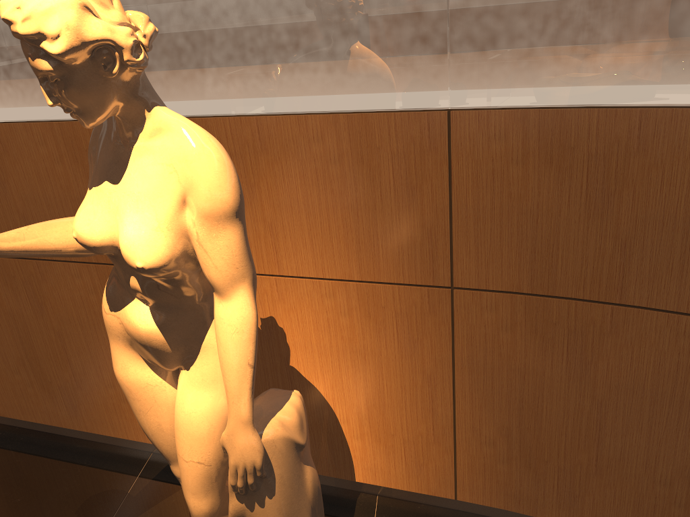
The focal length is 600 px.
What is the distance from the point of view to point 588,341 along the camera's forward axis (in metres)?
1.65

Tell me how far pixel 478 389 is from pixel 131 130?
1.28m

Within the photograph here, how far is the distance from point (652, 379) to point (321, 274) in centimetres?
98

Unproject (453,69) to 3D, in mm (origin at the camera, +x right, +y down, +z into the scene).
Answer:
(271, -474, 1498)

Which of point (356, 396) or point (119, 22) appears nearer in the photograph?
point (119, 22)

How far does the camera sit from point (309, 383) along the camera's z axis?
2075 millimetres

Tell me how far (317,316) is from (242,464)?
0.77 meters

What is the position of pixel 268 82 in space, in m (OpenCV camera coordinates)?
(-0.21, -0.49, 1.67)

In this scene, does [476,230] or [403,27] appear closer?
[403,27]

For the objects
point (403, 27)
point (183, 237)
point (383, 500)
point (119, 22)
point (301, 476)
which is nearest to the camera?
point (119, 22)

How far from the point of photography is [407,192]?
65.7 inches

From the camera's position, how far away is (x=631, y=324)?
1581 mm

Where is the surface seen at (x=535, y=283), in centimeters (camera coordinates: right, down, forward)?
(52, 7, 165)

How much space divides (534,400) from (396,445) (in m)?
0.52

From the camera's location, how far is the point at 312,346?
6.57 ft

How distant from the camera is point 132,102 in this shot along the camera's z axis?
107cm

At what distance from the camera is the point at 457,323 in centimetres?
179

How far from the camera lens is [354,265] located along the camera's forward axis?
1820 millimetres

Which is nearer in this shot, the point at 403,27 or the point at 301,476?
the point at 301,476

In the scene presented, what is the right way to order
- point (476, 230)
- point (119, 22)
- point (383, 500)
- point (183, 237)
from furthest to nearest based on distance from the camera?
1. point (383, 500)
2. point (476, 230)
3. point (183, 237)
4. point (119, 22)

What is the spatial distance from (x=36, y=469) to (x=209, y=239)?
201cm

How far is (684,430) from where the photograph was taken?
1.63m

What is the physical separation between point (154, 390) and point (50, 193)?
3.31 feet
